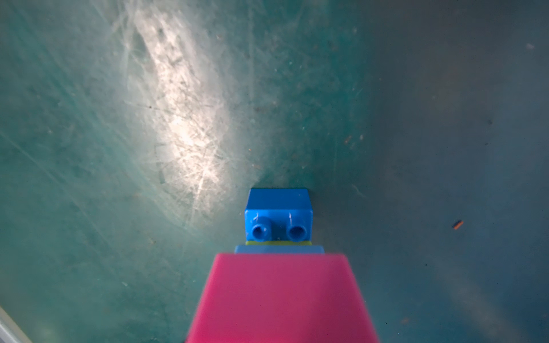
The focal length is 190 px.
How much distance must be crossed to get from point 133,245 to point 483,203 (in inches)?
8.11

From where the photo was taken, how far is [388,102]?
9.0 cm

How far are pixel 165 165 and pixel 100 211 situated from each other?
0.050 metres

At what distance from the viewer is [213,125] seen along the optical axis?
0.307ft

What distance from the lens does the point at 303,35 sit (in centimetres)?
8.1

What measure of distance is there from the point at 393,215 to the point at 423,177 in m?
0.025

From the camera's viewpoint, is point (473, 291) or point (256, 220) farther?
point (473, 291)

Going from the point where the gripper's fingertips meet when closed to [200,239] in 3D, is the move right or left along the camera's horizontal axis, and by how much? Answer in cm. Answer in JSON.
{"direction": "left", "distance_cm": 4.4}

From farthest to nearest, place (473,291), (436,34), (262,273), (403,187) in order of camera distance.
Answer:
(473,291) > (403,187) > (436,34) > (262,273)

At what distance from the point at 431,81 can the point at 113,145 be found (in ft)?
0.507

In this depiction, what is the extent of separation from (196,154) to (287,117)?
1.93 inches

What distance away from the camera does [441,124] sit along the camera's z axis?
0.305 feet

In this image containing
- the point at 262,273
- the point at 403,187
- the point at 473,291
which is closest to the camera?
the point at 262,273

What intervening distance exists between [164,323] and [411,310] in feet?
0.590

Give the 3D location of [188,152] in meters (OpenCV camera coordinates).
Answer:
(-0.043, -0.007, 0.098)

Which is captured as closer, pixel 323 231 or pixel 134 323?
pixel 323 231

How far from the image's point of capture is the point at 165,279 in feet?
0.417

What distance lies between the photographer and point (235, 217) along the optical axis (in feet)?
0.364

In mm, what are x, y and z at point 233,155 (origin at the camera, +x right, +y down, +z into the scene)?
(-20, -5, 98)

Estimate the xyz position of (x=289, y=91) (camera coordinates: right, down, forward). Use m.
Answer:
(0.007, -0.032, 0.088)

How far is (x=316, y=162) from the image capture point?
0.100 m

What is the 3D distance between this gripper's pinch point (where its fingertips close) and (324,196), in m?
0.047

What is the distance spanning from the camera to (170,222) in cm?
11.2

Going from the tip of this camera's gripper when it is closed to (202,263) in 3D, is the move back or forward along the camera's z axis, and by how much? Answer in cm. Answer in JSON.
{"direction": "forward", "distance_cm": 2.7}

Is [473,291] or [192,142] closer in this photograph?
[192,142]

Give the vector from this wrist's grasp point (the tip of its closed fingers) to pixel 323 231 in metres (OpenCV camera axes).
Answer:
(0.030, -0.015, 0.019)

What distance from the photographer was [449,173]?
4.00 inches
